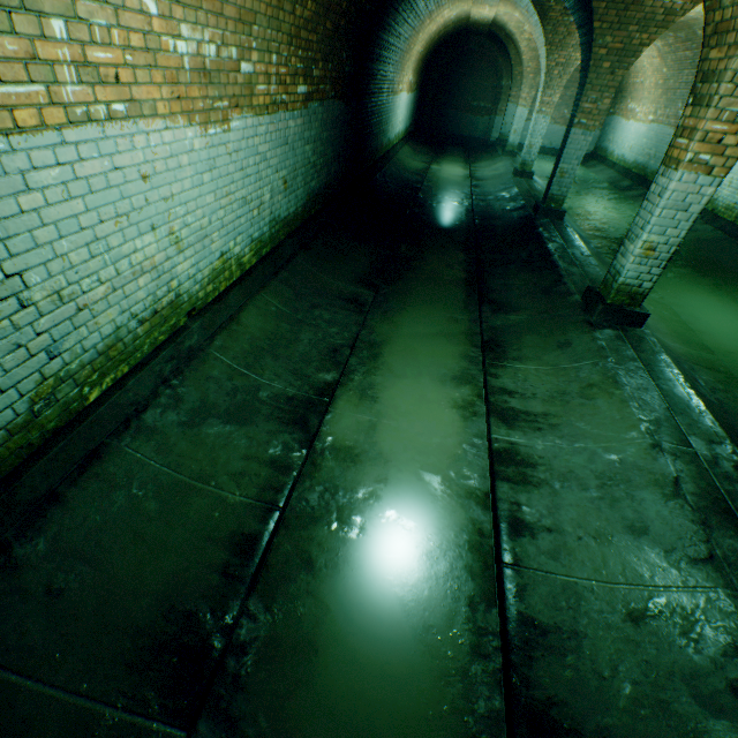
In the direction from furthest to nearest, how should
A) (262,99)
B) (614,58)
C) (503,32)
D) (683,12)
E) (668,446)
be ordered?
(503,32), (614,58), (683,12), (262,99), (668,446)

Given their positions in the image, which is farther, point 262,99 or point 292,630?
point 262,99

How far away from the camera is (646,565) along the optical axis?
2561 millimetres

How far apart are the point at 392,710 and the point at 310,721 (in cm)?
45

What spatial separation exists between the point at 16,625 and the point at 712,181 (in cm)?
670

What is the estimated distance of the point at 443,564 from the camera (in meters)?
2.73

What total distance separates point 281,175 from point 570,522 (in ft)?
17.0

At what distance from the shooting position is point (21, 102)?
1.84m

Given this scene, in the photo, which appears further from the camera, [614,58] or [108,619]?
[614,58]

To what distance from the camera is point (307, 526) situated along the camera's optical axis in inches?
112

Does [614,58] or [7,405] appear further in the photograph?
[614,58]

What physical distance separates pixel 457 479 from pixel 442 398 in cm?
106

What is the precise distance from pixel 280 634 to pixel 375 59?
10.6 metres

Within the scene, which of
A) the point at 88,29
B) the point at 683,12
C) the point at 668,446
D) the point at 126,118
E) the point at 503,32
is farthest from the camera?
the point at 503,32

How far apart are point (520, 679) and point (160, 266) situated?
3847mm

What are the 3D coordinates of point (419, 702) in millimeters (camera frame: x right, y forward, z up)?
(287, 2109, -1908)

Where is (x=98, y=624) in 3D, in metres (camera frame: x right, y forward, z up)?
(-1.53, 2.08, -1.44)

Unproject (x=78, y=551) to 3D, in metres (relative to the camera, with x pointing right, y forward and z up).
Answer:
(-1.77, 2.25, -1.11)

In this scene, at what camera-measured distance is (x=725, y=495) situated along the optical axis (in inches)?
114

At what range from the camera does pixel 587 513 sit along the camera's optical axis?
2953 millimetres

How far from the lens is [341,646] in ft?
7.48

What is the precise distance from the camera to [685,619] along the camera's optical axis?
227 centimetres

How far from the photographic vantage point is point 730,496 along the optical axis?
9.45ft
